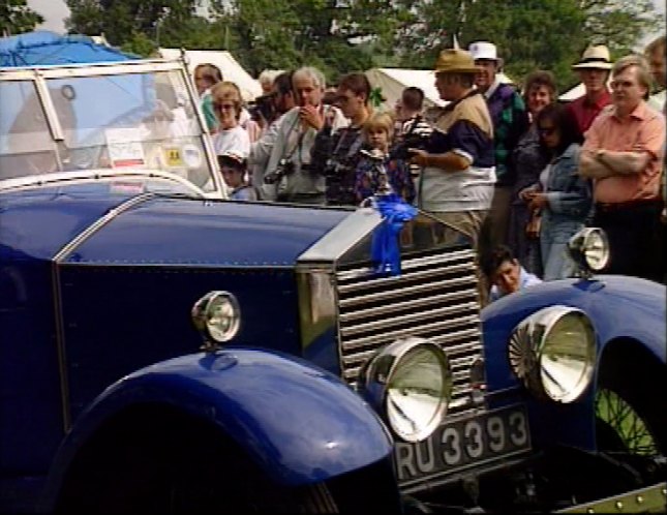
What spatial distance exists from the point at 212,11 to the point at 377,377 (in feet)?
11.3

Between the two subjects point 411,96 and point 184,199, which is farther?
point 411,96

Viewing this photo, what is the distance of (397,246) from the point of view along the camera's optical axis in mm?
4289

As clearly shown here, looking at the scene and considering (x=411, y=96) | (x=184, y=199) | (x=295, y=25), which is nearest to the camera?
(x=184, y=199)

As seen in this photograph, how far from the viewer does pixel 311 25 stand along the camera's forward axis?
41.2ft

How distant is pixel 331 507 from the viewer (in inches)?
141

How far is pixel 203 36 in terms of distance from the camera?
933cm

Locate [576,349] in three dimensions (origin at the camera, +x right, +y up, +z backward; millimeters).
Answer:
(758, -285, -4398)

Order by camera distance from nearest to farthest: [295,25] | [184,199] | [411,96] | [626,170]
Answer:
1. [184,199]
2. [626,170]
3. [411,96]
4. [295,25]

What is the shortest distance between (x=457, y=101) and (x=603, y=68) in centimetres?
108

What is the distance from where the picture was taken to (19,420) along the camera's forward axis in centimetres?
460

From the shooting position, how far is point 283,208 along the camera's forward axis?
180 inches

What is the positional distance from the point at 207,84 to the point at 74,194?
14.2 feet

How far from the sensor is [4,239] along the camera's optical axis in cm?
456

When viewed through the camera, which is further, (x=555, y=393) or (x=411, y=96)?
(x=411, y=96)

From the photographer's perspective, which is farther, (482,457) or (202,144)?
(202,144)

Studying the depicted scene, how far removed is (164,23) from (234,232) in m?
3.14

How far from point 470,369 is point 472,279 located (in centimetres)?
29

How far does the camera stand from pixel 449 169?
22.3 feet

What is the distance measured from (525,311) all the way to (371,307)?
84 centimetres

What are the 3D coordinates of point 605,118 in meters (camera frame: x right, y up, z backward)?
(1.33, 0.68, -6.88)

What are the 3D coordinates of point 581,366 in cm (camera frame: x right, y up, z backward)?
(77, -34, -439)

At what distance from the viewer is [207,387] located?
3.64 metres
